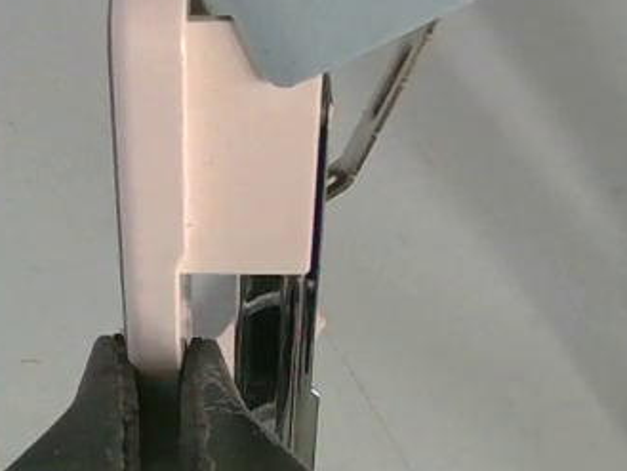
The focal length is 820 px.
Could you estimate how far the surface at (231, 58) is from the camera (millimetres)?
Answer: 106 mm
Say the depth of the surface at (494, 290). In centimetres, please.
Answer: 41.3 cm
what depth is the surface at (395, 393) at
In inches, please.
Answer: 14.1 in
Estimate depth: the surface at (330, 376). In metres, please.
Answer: 0.349 m
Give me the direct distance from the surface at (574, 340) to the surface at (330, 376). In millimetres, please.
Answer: 139 mm
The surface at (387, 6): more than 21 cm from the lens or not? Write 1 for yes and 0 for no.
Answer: 0
